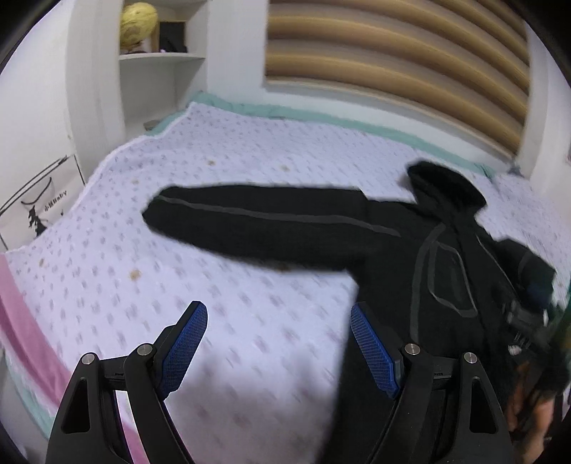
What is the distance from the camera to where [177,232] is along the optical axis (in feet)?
1.136

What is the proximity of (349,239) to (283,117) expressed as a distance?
743mm

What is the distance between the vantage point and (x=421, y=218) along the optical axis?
42.9 centimetres

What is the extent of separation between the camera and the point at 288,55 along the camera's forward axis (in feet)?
2.284

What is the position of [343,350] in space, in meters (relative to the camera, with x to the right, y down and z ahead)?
(0.071, 0.119, 0.224)

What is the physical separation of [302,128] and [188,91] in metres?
0.667

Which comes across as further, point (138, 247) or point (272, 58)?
point (272, 58)

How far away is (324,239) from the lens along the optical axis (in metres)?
0.320

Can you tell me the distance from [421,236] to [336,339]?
0.966 feet

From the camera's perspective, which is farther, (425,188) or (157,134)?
(157,134)

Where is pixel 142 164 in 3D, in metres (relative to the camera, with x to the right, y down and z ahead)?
(-0.386, -0.225, 0.511)

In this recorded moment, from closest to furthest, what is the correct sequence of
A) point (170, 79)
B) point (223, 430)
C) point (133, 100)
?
point (223, 430) → point (133, 100) → point (170, 79)

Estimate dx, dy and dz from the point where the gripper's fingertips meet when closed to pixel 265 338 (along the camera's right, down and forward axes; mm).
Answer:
(-17, 71, 107)

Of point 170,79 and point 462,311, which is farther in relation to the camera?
point 170,79

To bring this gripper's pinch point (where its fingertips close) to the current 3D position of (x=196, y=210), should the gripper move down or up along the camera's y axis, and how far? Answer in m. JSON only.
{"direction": "up", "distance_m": 0.095}

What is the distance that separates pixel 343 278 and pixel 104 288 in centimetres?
35.1

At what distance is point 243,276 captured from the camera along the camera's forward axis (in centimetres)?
31.1

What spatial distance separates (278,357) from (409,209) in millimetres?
418

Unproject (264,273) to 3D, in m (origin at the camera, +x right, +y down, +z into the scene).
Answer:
(-0.022, 0.041, 0.317)

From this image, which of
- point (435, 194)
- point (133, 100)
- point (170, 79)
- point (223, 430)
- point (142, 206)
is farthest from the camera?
point (170, 79)

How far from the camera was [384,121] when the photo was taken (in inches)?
32.28

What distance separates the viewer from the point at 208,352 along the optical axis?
22.0 cm

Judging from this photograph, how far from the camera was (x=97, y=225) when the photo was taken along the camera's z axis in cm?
33.0

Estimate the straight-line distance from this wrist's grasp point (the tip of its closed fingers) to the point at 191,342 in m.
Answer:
0.058

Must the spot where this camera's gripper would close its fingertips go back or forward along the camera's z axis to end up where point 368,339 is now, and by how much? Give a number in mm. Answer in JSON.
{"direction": "back", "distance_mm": 45}

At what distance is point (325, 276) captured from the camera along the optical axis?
31.1 centimetres

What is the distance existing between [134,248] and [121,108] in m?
0.488
